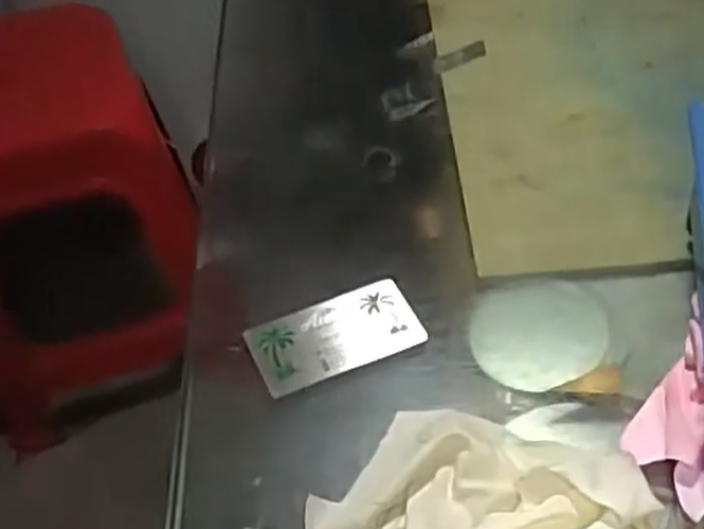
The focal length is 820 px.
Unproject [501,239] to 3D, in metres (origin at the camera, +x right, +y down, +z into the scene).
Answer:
(0.094, -0.015, 0.508)

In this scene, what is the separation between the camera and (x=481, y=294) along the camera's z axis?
469 millimetres

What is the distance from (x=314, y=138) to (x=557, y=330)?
0.235m

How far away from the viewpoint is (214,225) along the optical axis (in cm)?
53.4

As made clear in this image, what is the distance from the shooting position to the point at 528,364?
430 millimetres

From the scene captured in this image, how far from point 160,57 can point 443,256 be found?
135.7cm

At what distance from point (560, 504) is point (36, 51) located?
4.374ft

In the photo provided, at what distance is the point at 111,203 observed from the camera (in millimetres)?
1650

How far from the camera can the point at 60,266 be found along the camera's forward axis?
5.817 ft

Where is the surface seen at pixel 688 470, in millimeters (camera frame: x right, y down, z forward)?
(159, 96, 359)

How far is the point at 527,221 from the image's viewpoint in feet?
1.694

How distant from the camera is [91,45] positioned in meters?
1.400

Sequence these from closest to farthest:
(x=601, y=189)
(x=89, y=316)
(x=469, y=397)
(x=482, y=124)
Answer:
(x=469, y=397) < (x=601, y=189) < (x=482, y=124) < (x=89, y=316)

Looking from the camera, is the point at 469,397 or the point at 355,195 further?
the point at 355,195

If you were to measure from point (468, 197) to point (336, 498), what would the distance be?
23.4 cm

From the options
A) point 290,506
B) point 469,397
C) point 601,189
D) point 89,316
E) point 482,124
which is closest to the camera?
point 290,506

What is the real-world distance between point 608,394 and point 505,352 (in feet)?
0.198

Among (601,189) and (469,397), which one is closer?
(469,397)

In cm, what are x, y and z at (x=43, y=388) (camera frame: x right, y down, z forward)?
(-47.0, 20.2, 137.6)

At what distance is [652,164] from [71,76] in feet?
3.678

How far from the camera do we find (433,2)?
2.527 feet

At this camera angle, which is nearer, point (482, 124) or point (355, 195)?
point (355, 195)

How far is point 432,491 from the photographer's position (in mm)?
363
